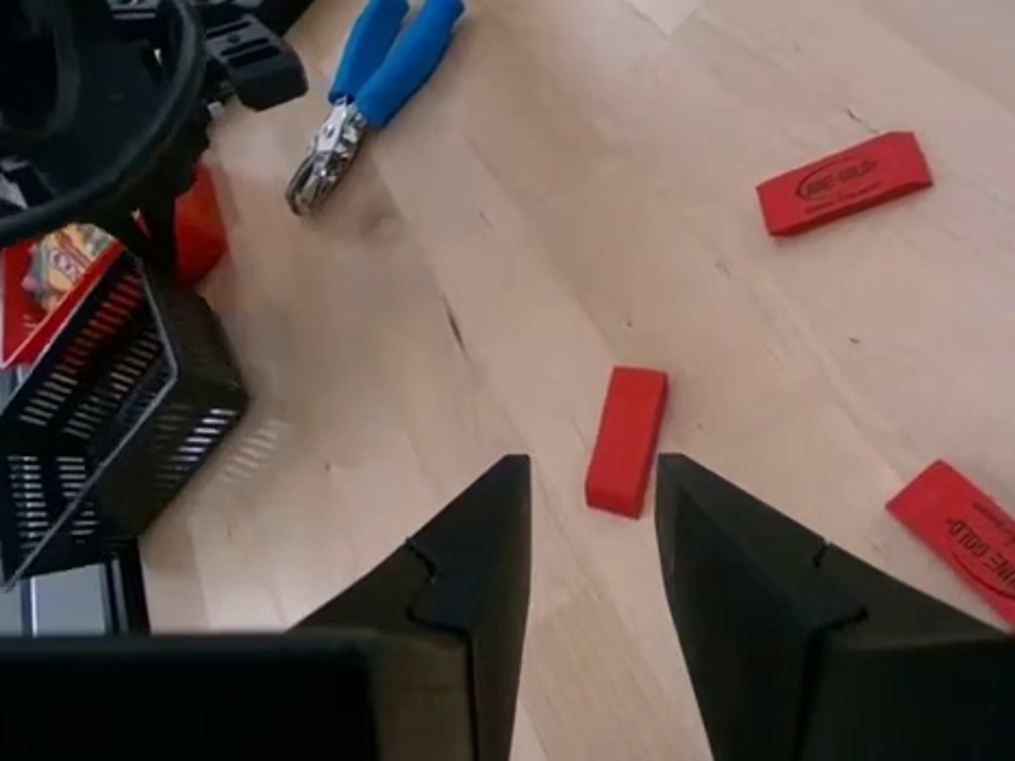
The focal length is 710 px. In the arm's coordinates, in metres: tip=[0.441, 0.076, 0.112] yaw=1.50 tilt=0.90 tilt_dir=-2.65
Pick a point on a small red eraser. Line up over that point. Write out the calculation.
Small red eraser: at (1011, 568)
Going straight down, the gripper lands at: (808, 557)
Offset right in the picture ≈ 0.050 m
Offset up in the picture ≈ -0.006 m
Picture right, in the arm's axes = (cos(yaw), sin(yaw)) = (cos(1.50), sin(1.50)) = (0.071, 0.997)
Picture up, in the arm's axes = (-sin(yaw), cos(yaw)) = (-0.997, 0.071)
Move = offset right · picture right + offset up · picture up = 0.050 · (0.071, 0.997) + (-0.006) · (-0.997, 0.071) = (0.010, 0.049) m
Target = tip + move = (0.441, 0.076) + (0.010, 0.049) = (0.451, 0.125) m
Length of the move = √(0.010² + 0.049²) = 0.050 m
Already lined up (within 0.02 m)? 0.050 ≥ 0.02, so no
